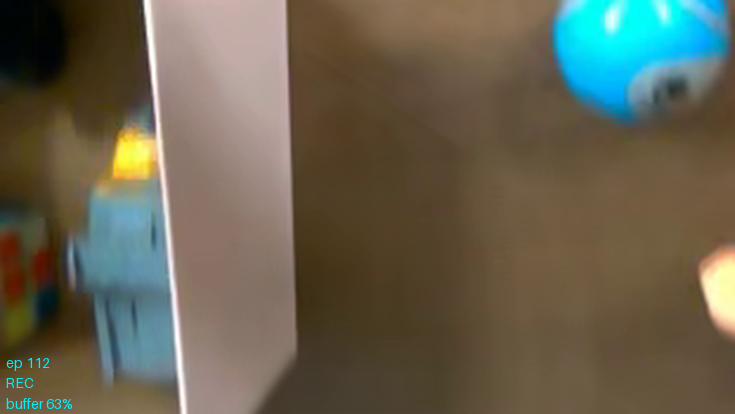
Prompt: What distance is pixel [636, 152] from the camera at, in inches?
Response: 11.9 inches

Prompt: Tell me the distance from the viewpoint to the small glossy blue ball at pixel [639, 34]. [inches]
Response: 9.1 inches

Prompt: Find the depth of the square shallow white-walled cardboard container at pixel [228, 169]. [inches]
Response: 11.2 inches

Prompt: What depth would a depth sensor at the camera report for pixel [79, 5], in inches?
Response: 13.6 inches

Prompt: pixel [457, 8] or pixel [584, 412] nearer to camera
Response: Pixel [457, 8]

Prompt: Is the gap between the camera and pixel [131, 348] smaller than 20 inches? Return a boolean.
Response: True

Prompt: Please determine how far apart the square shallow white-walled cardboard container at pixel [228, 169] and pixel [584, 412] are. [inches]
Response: 7.7 inches

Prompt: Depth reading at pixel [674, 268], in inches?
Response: 12.3 inches

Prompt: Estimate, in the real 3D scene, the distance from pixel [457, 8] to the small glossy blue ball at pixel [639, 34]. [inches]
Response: 3.5 inches

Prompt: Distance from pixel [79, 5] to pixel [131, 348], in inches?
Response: 5.9 inches

